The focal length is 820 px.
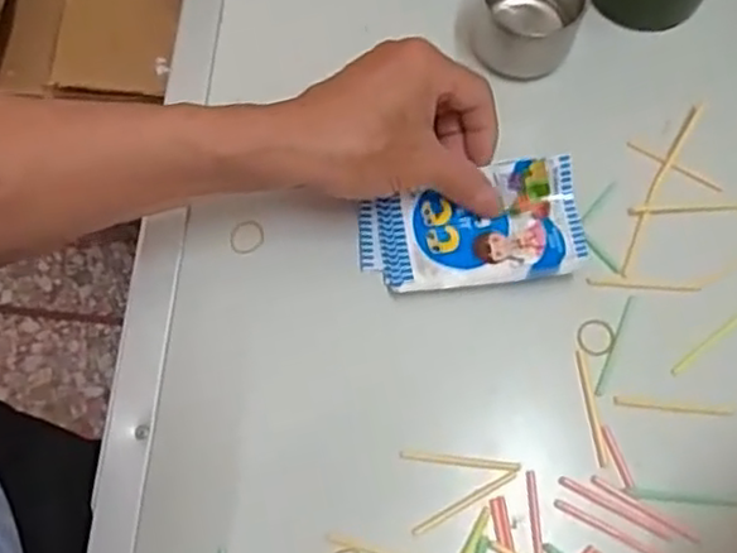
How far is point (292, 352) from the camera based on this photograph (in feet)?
1.518

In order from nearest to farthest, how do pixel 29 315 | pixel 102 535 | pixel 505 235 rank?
pixel 102 535 < pixel 505 235 < pixel 29 315

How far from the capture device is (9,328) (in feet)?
3.810

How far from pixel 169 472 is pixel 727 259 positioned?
1.099 feet

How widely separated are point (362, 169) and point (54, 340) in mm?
881

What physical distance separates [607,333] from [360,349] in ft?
0.454

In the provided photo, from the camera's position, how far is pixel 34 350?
1155 mm

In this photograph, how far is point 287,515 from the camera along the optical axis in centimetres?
43.1

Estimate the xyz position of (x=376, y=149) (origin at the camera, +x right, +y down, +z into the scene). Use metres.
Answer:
(0.004, -0.063, 0.408)

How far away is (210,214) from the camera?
1.577 feet

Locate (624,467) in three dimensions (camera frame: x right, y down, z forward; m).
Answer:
(0.135, 0.101, 0.439)

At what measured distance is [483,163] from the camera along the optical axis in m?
0.468

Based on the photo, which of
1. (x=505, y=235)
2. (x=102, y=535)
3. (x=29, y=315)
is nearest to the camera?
(x=102, y=535)

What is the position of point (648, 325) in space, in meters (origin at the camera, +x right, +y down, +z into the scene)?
(0.156, 0.027, 0.466)

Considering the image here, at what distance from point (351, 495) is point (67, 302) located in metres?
0.867

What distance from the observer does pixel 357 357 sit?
0.462 m

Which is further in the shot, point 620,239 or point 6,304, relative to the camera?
point 6,304

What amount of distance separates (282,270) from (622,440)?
0.210m

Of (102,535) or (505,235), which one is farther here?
(505,235)

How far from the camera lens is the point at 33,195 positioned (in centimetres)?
37.0

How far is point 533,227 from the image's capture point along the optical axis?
1.545 feet

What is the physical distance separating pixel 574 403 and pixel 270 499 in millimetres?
172

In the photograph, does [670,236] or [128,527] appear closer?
[128,527]
